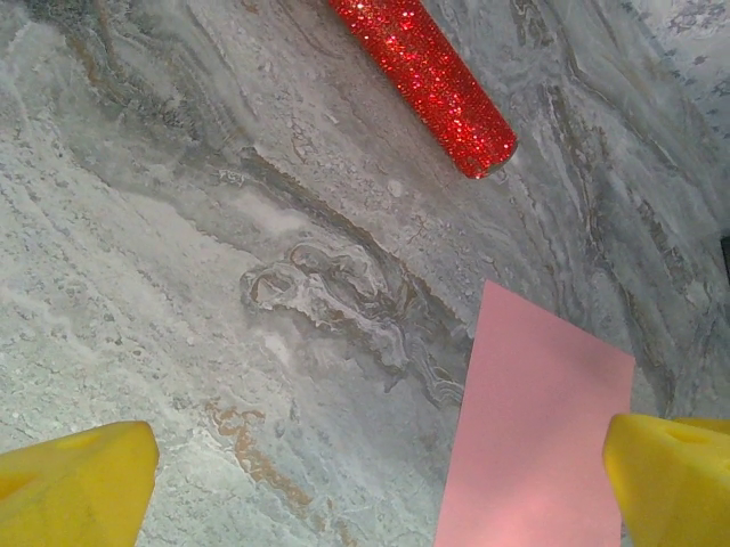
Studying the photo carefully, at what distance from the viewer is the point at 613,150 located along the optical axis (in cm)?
41.2

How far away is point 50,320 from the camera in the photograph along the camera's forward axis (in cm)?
16.7

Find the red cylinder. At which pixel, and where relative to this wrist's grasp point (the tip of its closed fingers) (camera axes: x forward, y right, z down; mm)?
(428, 74), offset (153, 30, -145)

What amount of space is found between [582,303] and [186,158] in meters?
0.308

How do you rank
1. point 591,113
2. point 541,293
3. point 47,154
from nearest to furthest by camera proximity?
point 47,154
point 541,293
point 591,113

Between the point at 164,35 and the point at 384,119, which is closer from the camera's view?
the point at 164,35

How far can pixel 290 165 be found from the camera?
22.9 centimetres

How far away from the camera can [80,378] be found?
0.558 ft

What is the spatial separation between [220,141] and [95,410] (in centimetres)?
12.7

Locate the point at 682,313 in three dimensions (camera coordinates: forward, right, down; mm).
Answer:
(455, 321, 41)

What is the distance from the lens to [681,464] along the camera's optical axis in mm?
71

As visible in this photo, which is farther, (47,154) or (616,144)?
(616,144)

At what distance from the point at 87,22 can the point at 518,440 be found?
0.329 meters

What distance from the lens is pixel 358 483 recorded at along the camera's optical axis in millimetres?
231

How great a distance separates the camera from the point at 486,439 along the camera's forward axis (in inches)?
11.17

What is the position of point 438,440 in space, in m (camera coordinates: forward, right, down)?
(0.262, 0.040, 0.098)

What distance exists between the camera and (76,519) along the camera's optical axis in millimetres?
71

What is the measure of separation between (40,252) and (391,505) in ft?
0.669
